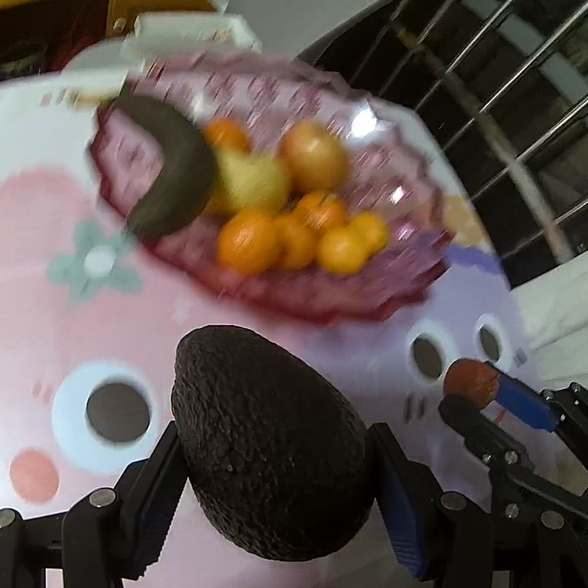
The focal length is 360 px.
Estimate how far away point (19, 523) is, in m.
0.06
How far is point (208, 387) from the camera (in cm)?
9.1
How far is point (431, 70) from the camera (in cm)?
49.6
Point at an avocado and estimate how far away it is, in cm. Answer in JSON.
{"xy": [276, 452], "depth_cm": 8.3}
